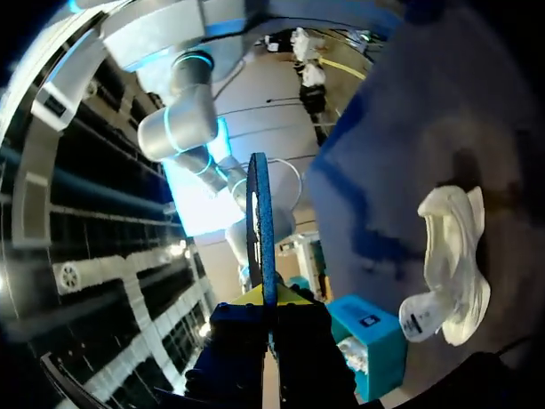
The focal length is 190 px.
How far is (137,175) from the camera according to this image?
16.041 feet

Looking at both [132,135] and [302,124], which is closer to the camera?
[302,124]

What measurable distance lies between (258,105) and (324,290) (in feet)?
7.880

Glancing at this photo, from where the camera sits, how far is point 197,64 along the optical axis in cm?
37.2

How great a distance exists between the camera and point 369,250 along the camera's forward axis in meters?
0.529

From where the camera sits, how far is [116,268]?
3.278 metres

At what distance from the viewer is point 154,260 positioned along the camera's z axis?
15.960 feet

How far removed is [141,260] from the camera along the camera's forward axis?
4.316 meters

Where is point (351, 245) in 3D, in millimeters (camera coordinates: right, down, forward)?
(298, 153, 652)

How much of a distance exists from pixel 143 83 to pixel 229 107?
2.032 metres

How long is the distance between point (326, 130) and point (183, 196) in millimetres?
1840

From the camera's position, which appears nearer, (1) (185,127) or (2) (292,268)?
(1) (185,127)

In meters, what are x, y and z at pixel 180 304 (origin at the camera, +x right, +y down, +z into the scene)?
(-3.239, 3.484, 5.375)

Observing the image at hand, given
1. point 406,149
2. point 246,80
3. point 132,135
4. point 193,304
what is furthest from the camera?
point 193,304

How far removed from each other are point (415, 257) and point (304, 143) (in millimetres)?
2180

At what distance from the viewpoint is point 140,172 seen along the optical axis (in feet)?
16.709

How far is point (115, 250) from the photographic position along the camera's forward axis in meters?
3.412

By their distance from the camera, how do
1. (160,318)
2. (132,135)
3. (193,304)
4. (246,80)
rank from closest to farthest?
(246,80)
(160,318)
(132,135)
(193,304)

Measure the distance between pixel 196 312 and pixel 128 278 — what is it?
3601 millimetres

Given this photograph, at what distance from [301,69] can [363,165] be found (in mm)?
2466

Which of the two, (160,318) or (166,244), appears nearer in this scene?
(160,318)

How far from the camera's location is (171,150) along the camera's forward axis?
36.7cm

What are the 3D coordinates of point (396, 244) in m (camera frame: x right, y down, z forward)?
(0.313, 0.099, 0.394)
